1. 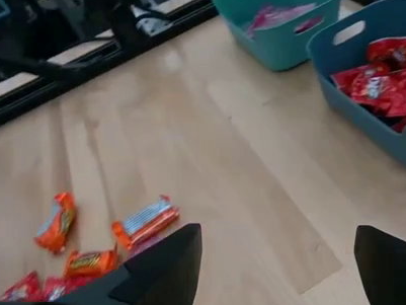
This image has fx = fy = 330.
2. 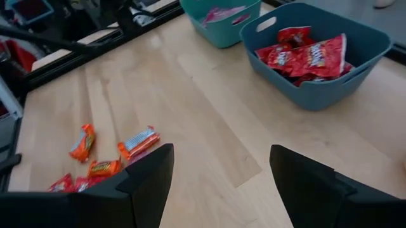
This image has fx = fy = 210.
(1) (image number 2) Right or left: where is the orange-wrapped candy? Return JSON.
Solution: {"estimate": "left"}
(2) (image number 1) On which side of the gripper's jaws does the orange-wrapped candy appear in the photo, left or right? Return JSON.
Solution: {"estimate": "left"}
